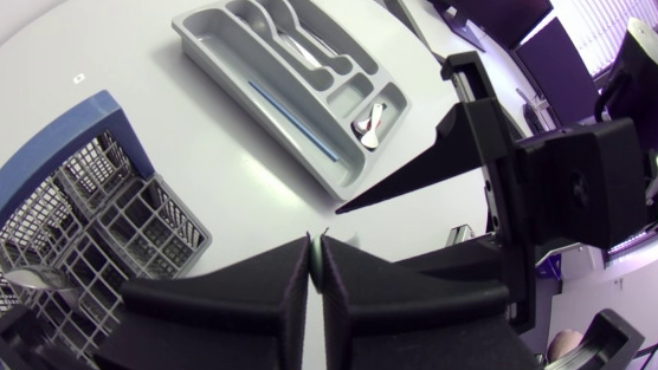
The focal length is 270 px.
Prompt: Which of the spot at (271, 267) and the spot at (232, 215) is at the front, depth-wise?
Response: spot at (271, 267)

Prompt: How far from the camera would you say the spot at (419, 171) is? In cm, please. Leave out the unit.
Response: 11.8

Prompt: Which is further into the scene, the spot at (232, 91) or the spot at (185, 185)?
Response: spot at (232, 91)

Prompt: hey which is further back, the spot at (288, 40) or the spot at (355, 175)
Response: spot at (288, 40)

